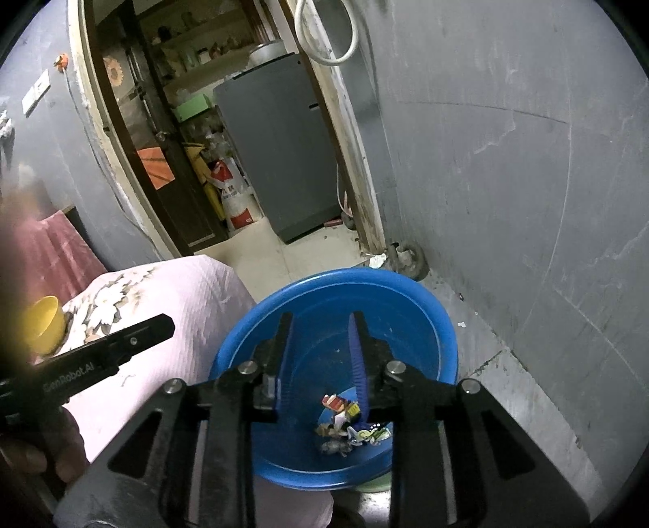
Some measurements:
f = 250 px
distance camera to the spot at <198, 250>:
159.3 centimeters
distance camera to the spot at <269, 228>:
151.1 centimeters
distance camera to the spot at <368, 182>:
81.3 centimeters
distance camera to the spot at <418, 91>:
46.4 centimeters
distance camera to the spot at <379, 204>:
86.8 centimeters
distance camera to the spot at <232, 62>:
140.7 centimeters
